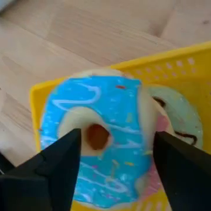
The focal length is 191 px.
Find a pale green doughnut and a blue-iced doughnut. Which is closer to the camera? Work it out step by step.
Pale green doughnut: at (176, 119), depth ≈ 13.5 cm
Blue-iced doughnut: at (92, 143), depth ≈ 10.5 cm
Depths: 10.5 < 13.5
Closer to the camera: blue-iced doughnut
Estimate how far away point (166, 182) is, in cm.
8.7
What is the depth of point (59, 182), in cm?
6.7
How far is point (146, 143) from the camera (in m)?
0.092
